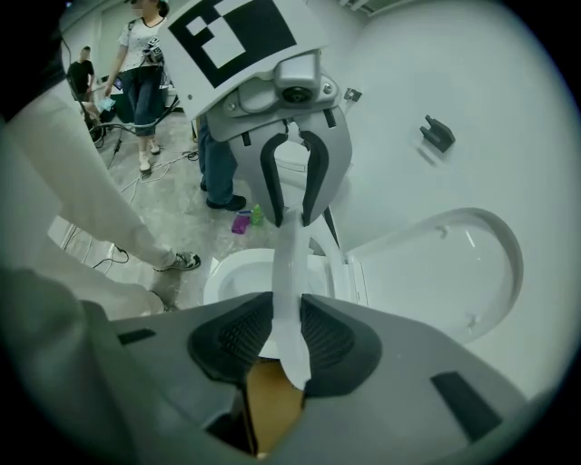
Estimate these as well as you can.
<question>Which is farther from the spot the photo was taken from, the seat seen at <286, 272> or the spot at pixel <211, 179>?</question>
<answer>The spot at pixel <211, 179>.</answer>
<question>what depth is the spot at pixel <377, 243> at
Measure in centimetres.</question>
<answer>44.3 centimetres.</answer>
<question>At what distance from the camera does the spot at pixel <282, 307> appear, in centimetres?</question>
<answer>10.8 centimetres.</answer>
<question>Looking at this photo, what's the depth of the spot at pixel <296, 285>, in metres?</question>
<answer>0.118 metres.</answer>
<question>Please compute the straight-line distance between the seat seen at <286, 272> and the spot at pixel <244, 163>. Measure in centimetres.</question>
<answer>10.2 centimetres.</answer>
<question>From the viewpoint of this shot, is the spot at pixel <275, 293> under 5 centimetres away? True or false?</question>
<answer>False.</answer>
